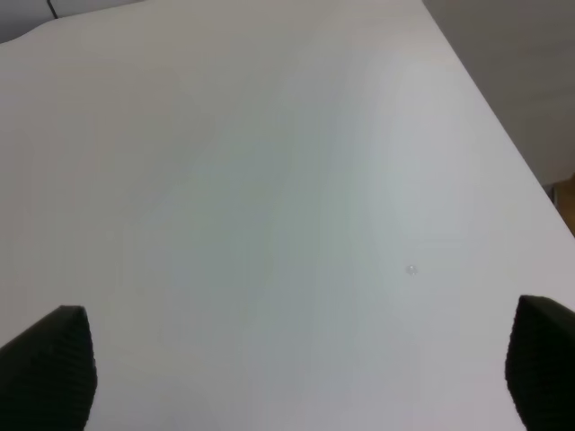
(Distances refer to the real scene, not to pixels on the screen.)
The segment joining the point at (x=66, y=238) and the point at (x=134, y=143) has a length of 113 millimeters.
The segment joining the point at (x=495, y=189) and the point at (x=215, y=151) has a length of 242 millimeters.
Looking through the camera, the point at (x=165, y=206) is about 454 millimeters away.
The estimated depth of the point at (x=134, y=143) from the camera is 503 millimeters.
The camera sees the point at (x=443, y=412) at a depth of 338 millimeters.
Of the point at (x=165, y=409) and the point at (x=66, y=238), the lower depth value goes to the point at (x=165, y=409).
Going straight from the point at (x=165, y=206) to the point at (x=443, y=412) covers 264 millimeters.
